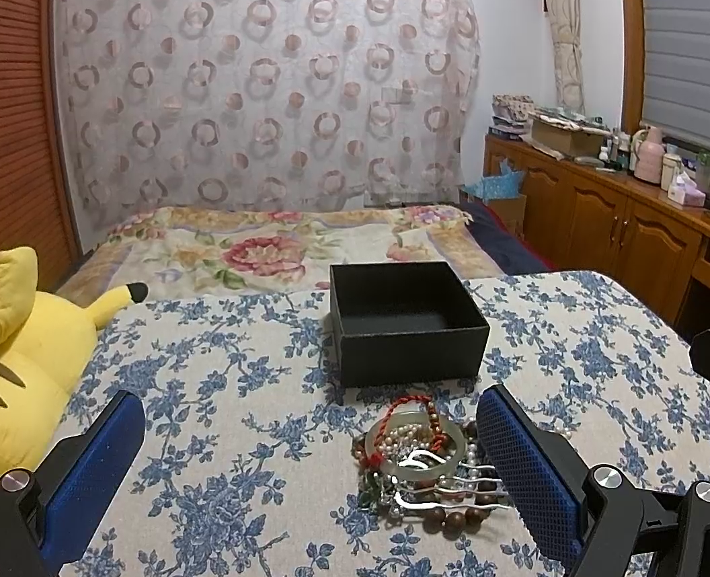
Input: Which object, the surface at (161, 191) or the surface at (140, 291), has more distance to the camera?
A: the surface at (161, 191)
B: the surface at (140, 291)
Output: A
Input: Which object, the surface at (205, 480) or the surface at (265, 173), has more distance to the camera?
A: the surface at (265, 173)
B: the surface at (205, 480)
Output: A
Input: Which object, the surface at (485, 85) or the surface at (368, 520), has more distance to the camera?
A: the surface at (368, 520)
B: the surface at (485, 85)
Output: B
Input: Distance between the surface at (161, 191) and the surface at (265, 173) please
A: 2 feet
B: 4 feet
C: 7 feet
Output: A
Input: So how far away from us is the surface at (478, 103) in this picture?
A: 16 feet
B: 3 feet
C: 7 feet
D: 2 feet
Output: C
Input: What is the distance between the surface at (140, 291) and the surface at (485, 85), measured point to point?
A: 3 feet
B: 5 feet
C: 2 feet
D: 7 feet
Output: D
